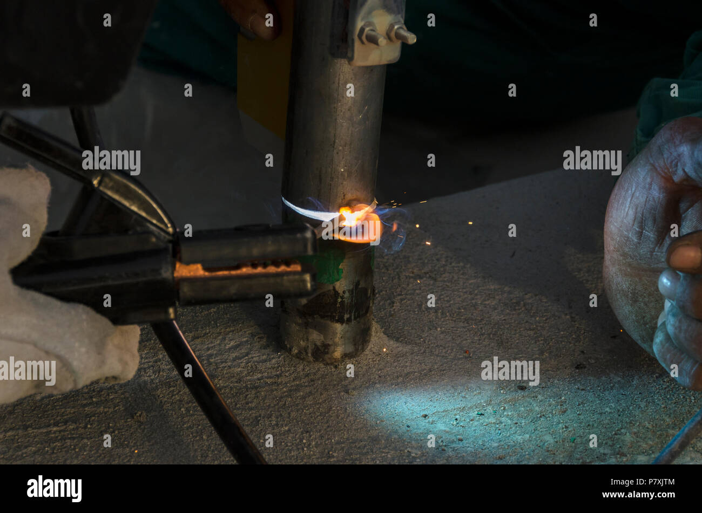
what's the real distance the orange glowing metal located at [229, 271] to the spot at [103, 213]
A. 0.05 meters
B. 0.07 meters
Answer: B.
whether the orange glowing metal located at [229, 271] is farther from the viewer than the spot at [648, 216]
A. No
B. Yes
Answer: A.
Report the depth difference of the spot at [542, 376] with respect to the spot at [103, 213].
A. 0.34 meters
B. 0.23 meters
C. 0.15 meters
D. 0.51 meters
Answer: B.
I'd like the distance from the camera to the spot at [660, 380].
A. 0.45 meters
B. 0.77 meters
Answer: B.
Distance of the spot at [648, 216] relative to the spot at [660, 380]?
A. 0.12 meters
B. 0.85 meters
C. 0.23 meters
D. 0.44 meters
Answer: A.
